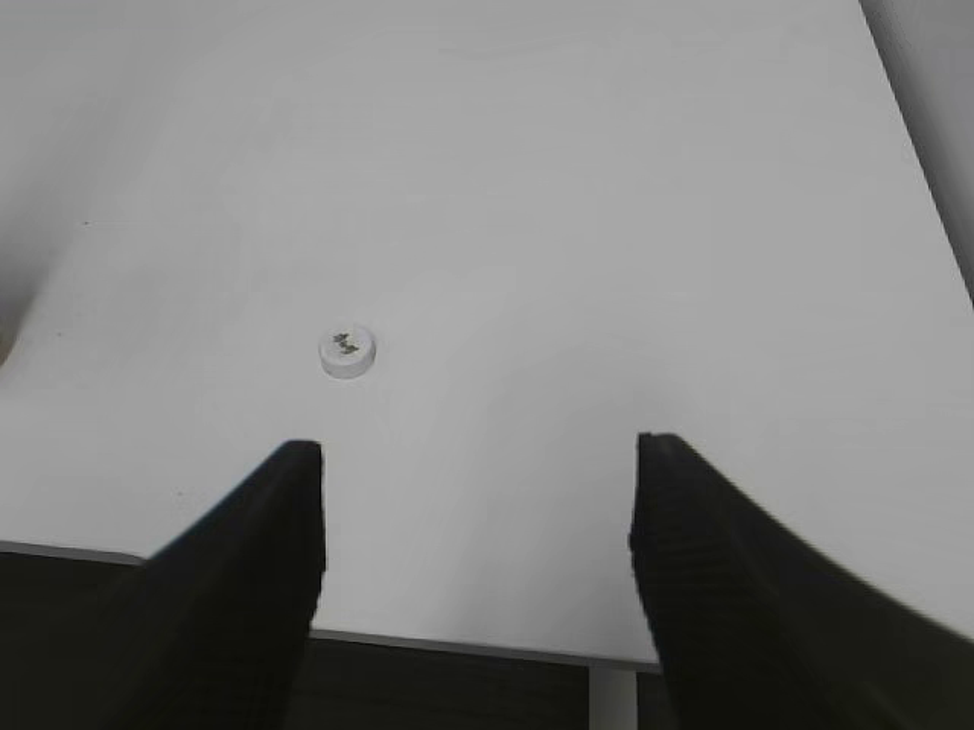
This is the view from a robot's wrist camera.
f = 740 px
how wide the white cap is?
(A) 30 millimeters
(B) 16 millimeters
A
